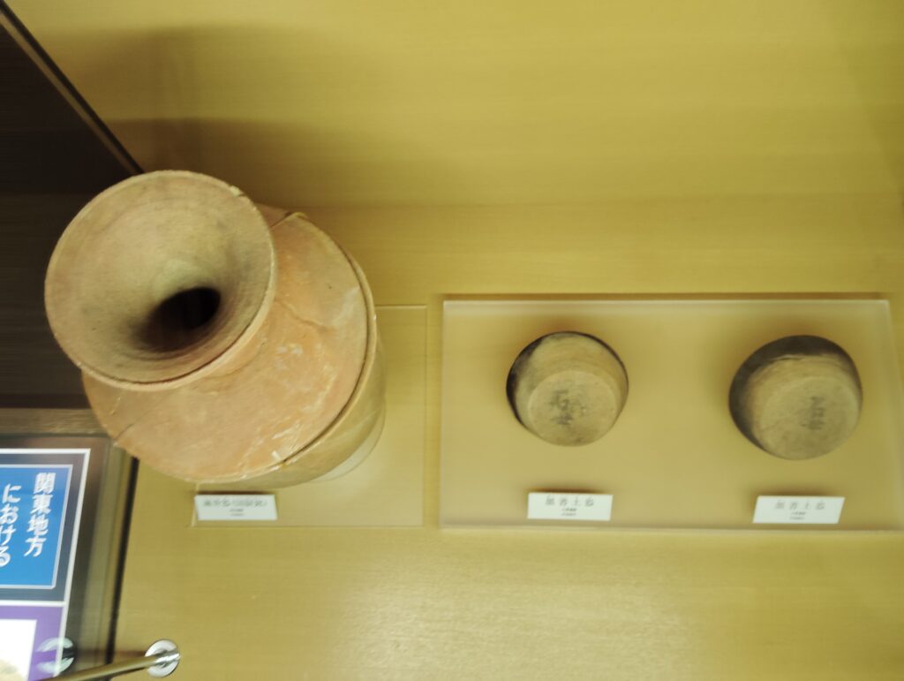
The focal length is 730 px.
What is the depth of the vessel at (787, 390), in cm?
83.1
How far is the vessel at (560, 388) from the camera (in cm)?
84.0
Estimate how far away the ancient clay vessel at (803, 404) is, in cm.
83.1
